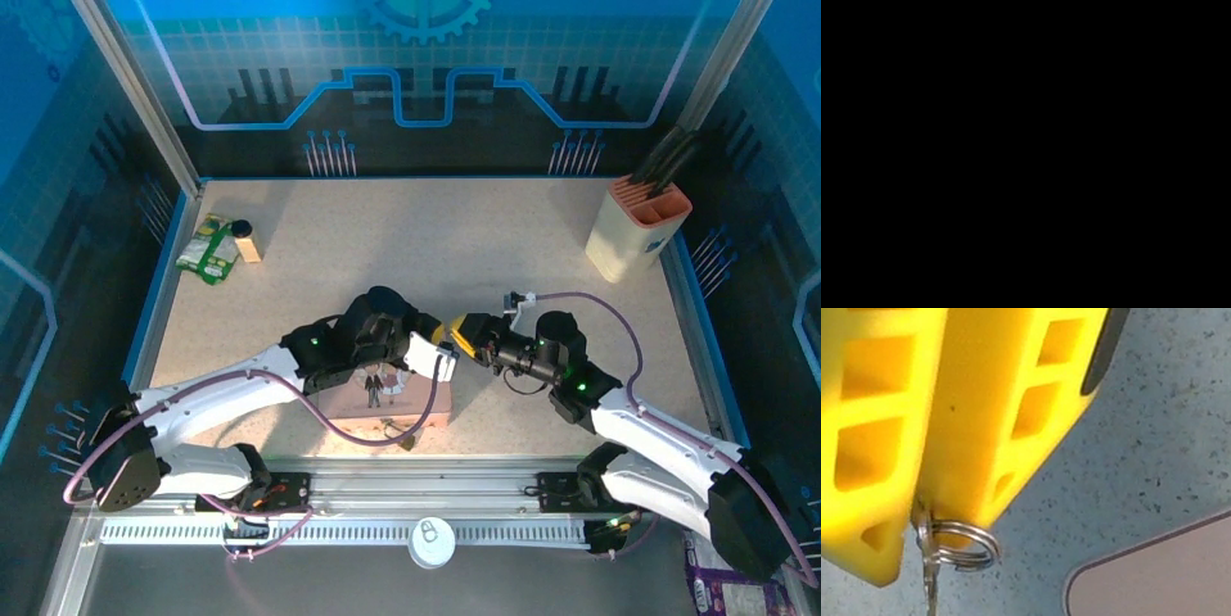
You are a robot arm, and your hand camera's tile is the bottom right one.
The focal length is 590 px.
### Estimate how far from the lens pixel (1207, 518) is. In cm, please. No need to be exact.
18 centimetres from the camera.

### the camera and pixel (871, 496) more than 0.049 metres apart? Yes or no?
Yes.

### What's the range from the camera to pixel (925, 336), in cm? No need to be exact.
The camera is 6 centimetres from pixel (925, 336).

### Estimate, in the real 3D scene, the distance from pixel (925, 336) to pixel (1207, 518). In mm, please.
It comes to 135 millimetres.

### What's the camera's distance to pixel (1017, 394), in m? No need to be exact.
About 0.09 metres.

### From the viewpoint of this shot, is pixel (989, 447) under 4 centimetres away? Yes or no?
No.

